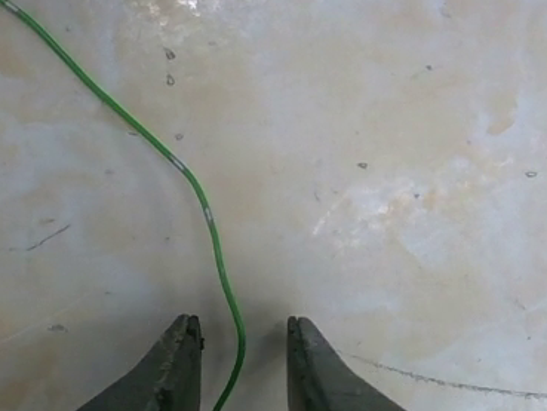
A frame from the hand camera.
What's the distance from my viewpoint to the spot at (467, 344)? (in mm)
158 mm
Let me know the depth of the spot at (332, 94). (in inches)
5.9 in
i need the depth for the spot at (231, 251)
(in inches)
6.0 in
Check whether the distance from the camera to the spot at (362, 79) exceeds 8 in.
no
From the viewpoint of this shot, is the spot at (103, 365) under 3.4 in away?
no
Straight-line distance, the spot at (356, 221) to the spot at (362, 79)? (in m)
0.033 m
